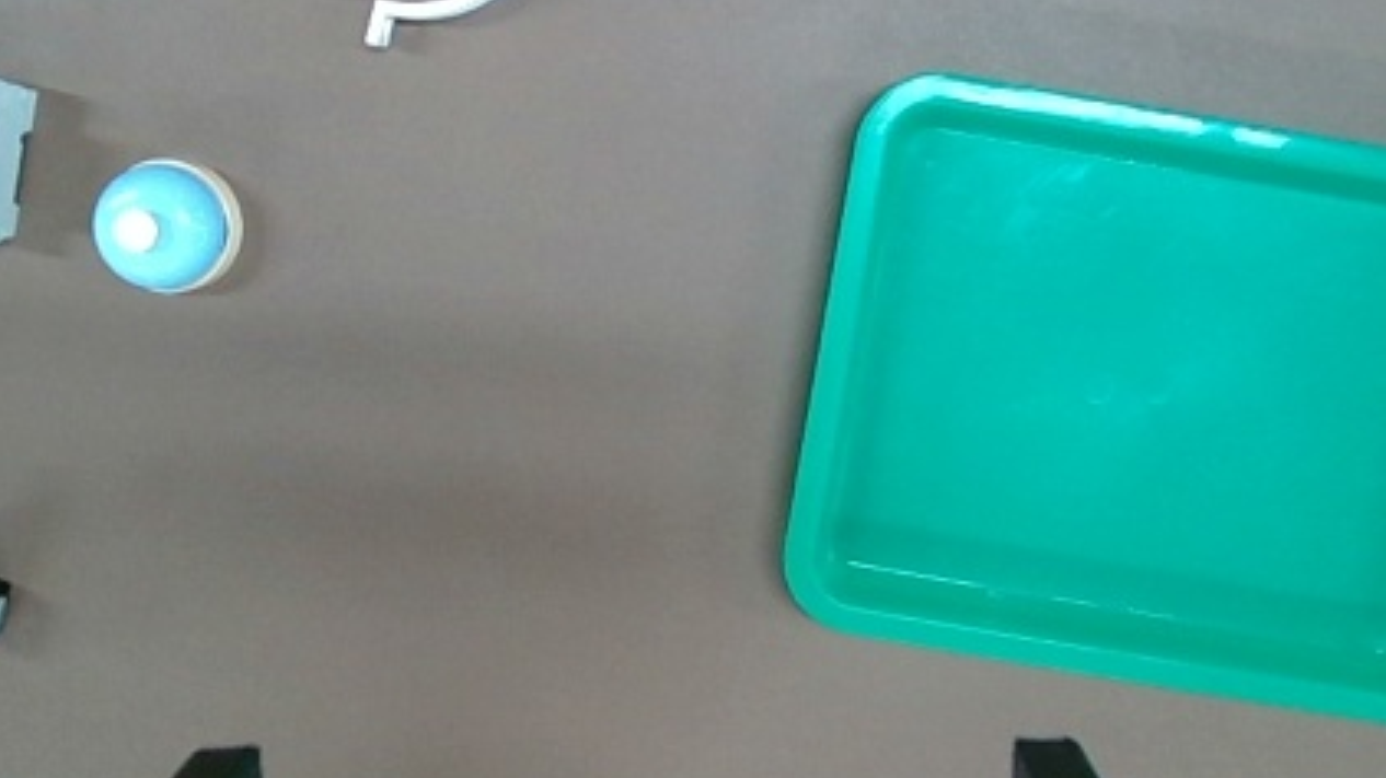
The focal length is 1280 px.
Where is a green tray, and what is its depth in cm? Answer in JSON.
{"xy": [1180, 395], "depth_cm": 60.4}
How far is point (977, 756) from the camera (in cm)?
63.2
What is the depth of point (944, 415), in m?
0.610
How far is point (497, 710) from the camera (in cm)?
63.8
